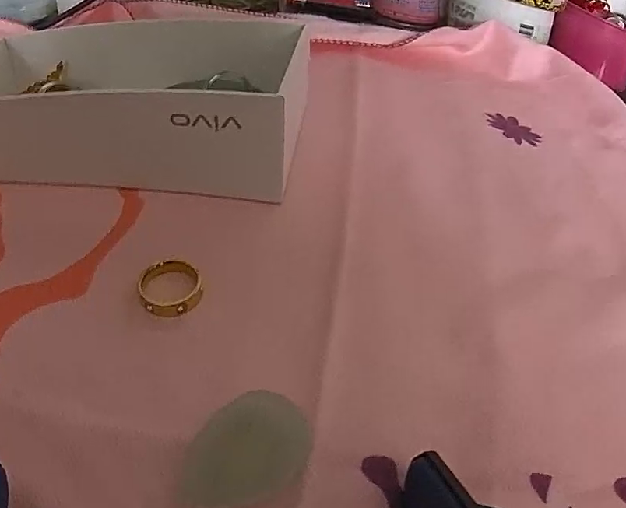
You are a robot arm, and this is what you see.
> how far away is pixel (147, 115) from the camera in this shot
164 millimeters from the camera.
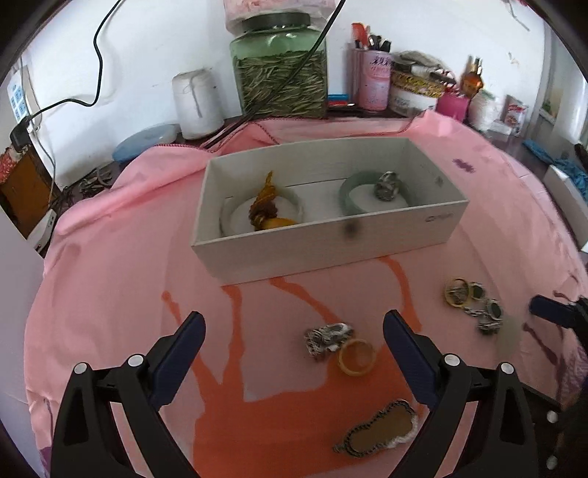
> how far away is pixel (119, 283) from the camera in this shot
156 millimeters from the camera.
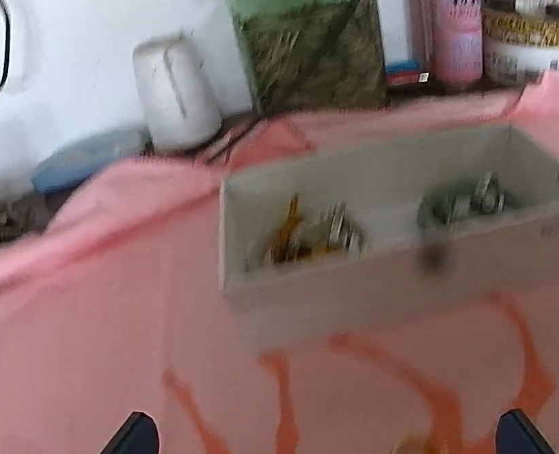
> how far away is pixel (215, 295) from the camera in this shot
230 millimeters from the camera.
